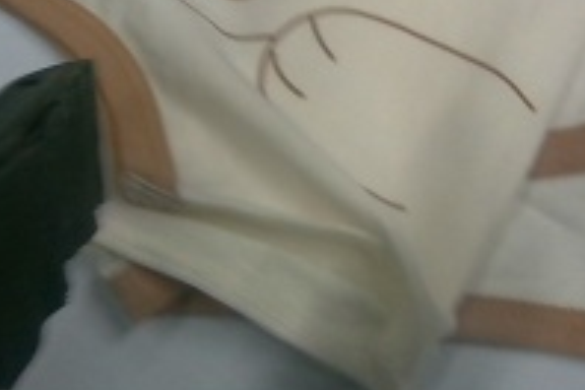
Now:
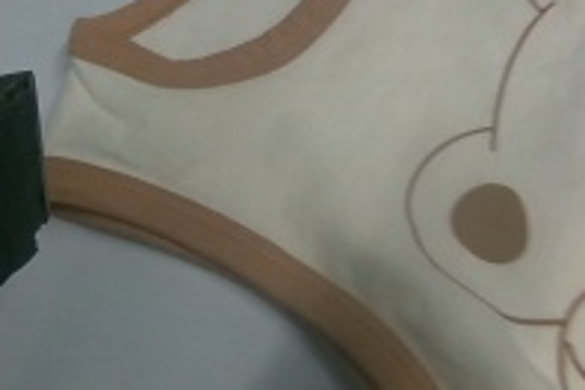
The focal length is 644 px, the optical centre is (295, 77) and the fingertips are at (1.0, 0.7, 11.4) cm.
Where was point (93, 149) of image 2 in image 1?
out of view
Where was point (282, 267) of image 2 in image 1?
out of view
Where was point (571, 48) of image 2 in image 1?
out of view
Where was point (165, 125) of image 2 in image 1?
out of view
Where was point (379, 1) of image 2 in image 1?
out of view
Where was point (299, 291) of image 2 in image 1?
[47, 9]
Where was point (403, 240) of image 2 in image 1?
out of view
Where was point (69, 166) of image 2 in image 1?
out of view
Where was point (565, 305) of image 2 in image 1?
[280, 24]
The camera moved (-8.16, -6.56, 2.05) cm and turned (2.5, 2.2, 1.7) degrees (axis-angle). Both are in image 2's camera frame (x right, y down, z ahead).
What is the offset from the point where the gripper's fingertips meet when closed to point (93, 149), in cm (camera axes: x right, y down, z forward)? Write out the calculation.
In image 1: out of view, so can't triangulate
Depth ≈ 18.6 cm
Right of the camera = (x − centre x) × depth ÷ focal length = (93 − 295) × 18.6 ÷ 644 = -5.8 cm
Down from the camera = (y − centre y) × depth ÷ focal length = (149 − 77) × 18.6 ÷ 644 = 2.1 cm
From the fingertips = (right, down, depth) − fingertips = (-5.8, 2.1, 18.6) − (1.0, 0.7, 11.4) = (-6.8, 1.4, 7.2) cm
Would closing now pinch that exact spot? no
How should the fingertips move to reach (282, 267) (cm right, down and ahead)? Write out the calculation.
In image 1: out of view, so can't triangulate
Depth ≈ 17.0 cm
Right of the camera = (x − centre x) × depth ÷ focal length = (282 − 295) × 17.0 ÷ 644 = -0.3 cm
Down from the camera = (y − centre y) × depth ÷ focal length = (267 − 77) × 17.0 ÷ 644 = 5.0 cm
From the fingertips = (right, down, depth) − fingertips = (-0.3, 5.0, 17.0) − (1.0, 0.7, 11.4) = (-1.3, 4.3, 5.6) cm
Would closing now pinch that exact spot? no
